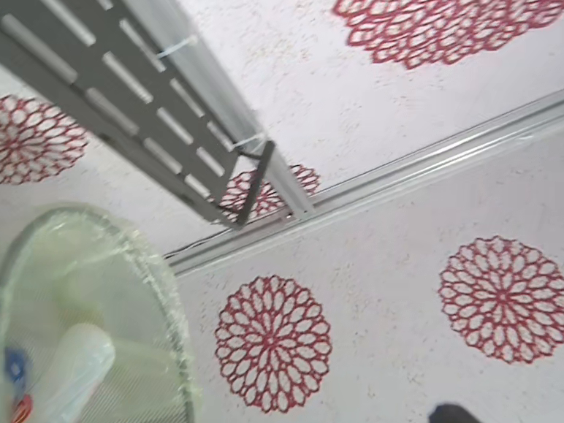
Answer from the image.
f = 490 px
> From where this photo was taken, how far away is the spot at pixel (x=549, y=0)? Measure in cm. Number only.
59.6
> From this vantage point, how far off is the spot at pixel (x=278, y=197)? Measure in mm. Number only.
847
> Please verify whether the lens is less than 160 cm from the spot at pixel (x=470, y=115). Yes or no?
yes
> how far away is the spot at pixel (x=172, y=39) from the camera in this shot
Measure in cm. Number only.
41.6
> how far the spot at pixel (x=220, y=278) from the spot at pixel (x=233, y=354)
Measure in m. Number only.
0.128
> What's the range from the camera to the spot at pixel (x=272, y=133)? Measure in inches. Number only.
26.3
